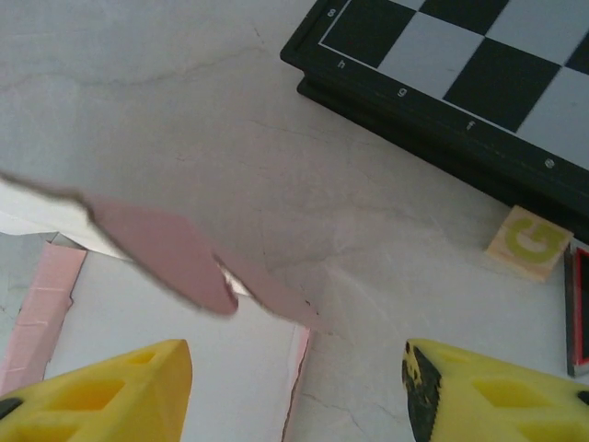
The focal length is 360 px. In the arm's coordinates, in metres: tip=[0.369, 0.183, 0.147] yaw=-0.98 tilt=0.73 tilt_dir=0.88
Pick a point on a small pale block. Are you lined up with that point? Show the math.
Small pale block: at (528, 243)
Spot straight below the gripper: (349, 331)
Error right in the picture ≈ 0.096 m
Error up in the picture ≈ 0.045 m
Picture right, in the arm's axes = (cos(yaw), sin(yaw)) = (cos(-0.98), sin(-0.98)) = (0.557, -0.830)
Picture up, in the arm's axes = (-sin(yaw), cos(yaw)) = (0.830, 0.557)
Move = error right × picture right + error up × picture up = 0.096 × (0.557, -0.830) + 0.045 × (0.830, 0.557) = (0.091, -0.055) m
Goal = tip + move = (0.369, 0.183) + (0.091, -0.055) = (0.460, 0.128) m
Distance to move = √(0.091² + (-0.055)²) = 0.106 m
Lined up (within 0.02 m)? 0.106 ≥ 0.02, so no
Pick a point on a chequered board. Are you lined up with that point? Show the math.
Chequered board: at (506, 62)
Spot straight below the gripper: (349, 331)
Error right in the picture ≈ 0.091 m
Error up in the picture ≈ 0.133 m
Picture right, in the arm's axes = (cos(yaw), sin(yaw)) = (cos(-0.98), sin(-0.98)) = (0.557, -0.830)
Picture up, in the arm's axes = (-sin(yaw), cos(yaw)) = (0.830, 0.557)
Move = error right × picture right + error up × picture up = 0.091 × (0.557, -0.830) + 0.133 × (0.830, 0.557) = (0.161, -0.001) m
Goal = tip + move = (0.369, 0.183) + (0.161, -0.001) = (0.530, 0.182) m
Distance to move = √(0.161² + (-0.001)²) = 0.161 m
Lined up (within 0.02 m)? 0.161 ≥ 0.02, so no
